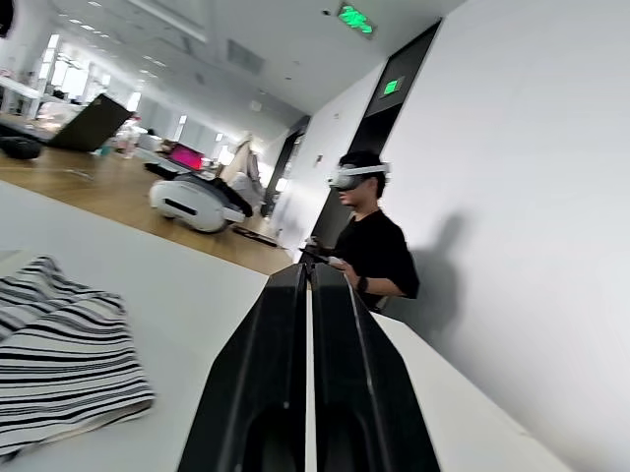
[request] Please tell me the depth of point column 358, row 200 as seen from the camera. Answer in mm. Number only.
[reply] 1254
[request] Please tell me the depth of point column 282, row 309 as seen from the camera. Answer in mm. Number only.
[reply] 68
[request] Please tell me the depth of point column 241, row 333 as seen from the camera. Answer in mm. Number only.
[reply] 64
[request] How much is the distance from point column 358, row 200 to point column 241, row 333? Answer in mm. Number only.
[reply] 1231
